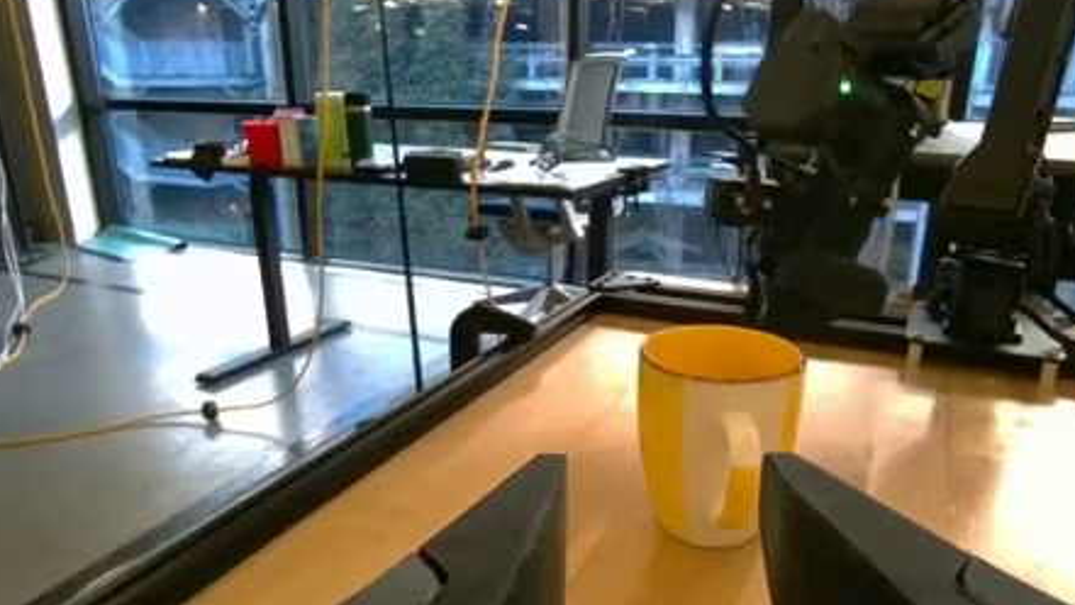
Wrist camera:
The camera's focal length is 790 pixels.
In real life, the mug is about 122 mm long.
The width of the mug is 79 mm.
Along the camera's viewing axis, the mug is 376 mm out.
